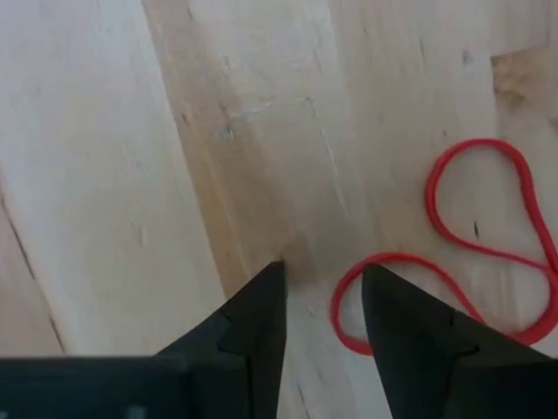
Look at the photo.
> Let me know the depth of the surface at (262, 234).
0.103m
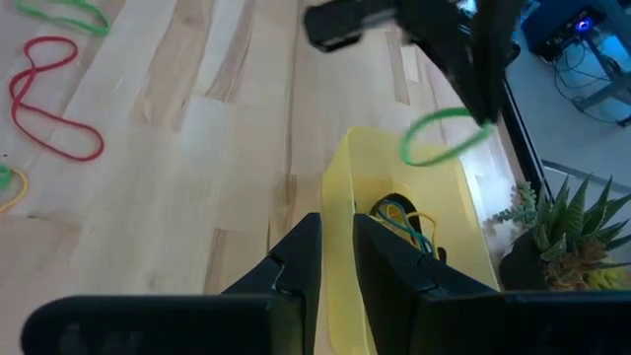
> Let me know the depth of the surface at (135, 180).
0.249m
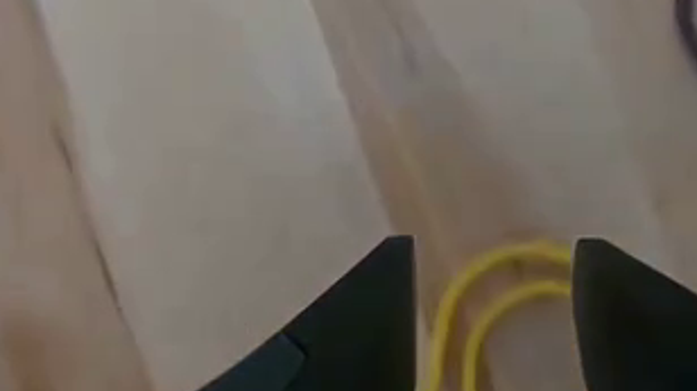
> Let me know the depth of the surface at (571, 116).
0.130m
